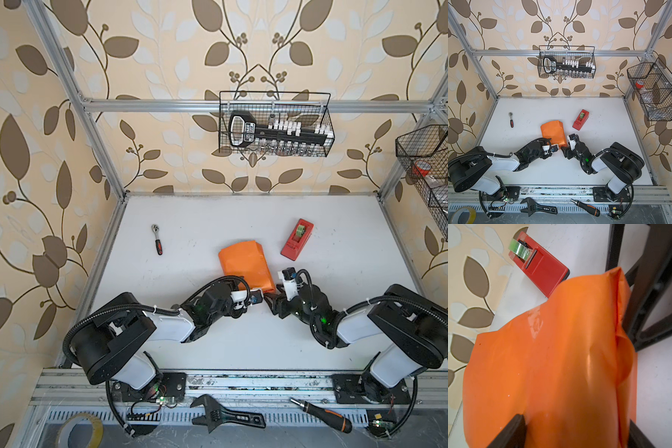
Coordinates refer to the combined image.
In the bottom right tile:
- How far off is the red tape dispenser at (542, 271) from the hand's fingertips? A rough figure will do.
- 23cm
